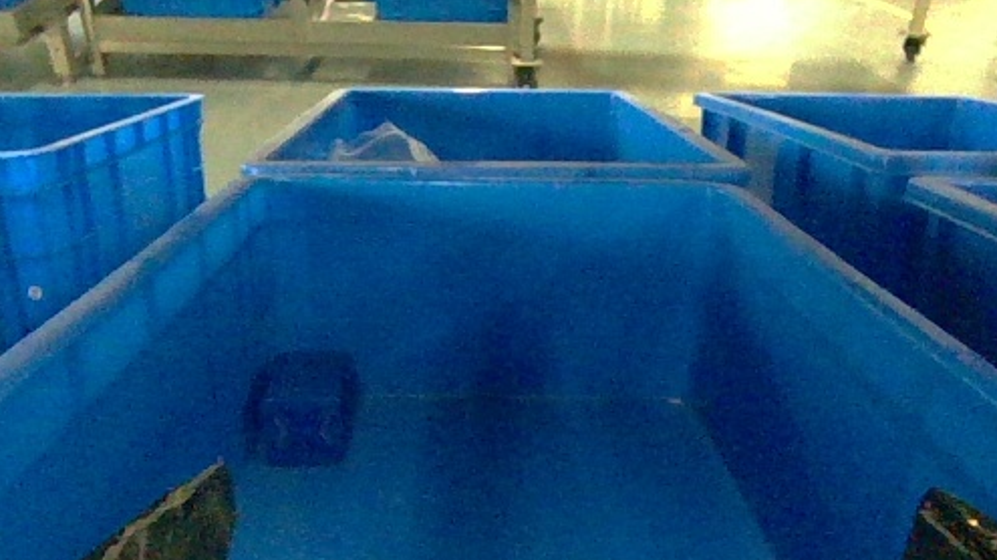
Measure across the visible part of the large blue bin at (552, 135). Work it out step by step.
Physical span: about 33.9 cm
Edges: (287, 130), (700, 138)
Span in the image = sqrt((700 - 287)^2 + (138 - 130)^2) = 413 px
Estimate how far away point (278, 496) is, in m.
0.466
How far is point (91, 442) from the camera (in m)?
0.291
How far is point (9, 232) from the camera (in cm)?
59.5
